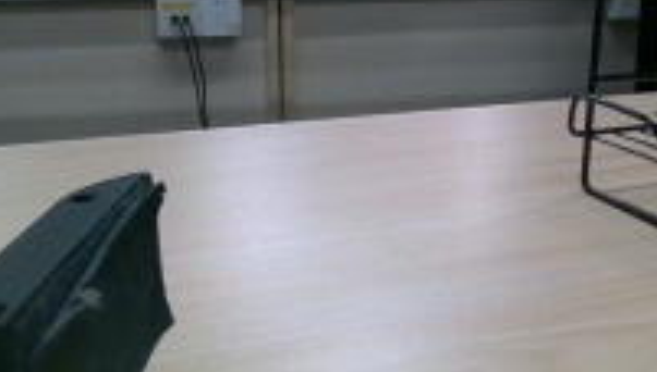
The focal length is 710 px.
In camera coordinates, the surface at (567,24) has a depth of 62 inches.
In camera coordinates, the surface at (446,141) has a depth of 19 inches.
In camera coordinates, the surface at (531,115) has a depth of 22 inches.
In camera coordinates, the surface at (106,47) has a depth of 52 inches.
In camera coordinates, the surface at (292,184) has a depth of 16 inches.
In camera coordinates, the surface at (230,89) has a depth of 57 inches.
